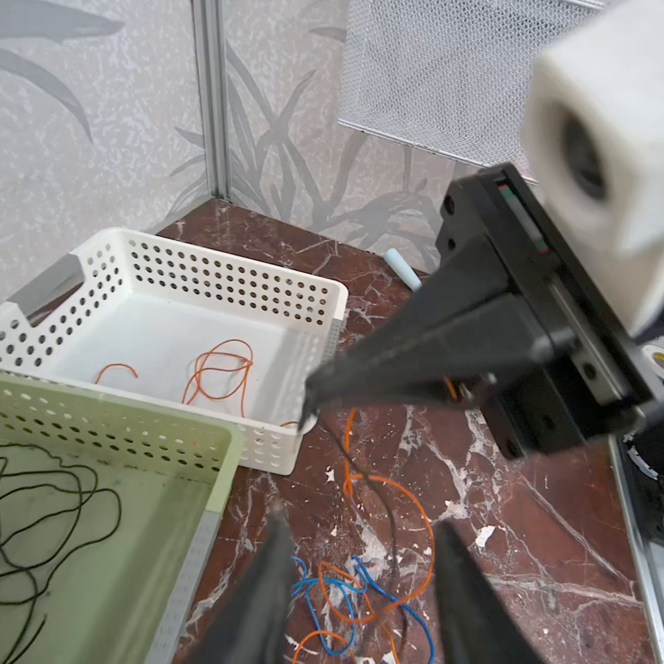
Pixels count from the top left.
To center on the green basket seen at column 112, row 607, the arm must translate left.
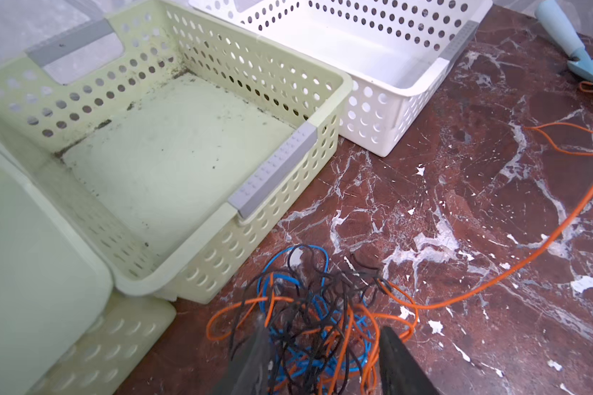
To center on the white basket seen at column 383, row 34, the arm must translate right.
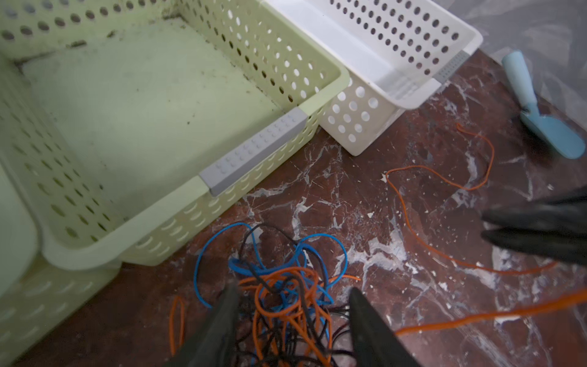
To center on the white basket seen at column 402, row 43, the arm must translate right.
